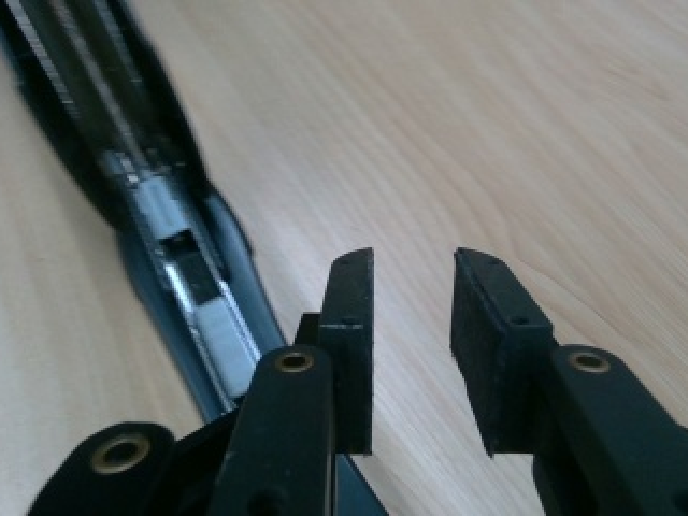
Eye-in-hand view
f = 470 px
**Which has the larger depth value, pixel 396,351 or pixel 433,493?**
pixel 396,351

**depth of pixel 512,362
[inches] Roughly is fine. Say it as you would aloud.**
three inches

**Pixel 347,267 and pixel 226,280: which one is nearer to the camera?**
pixel 347,267

